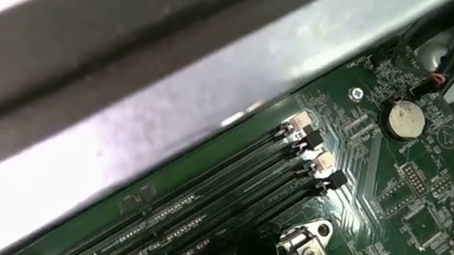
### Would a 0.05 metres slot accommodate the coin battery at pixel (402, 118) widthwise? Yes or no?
yes

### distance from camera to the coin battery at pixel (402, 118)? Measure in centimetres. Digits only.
19.7

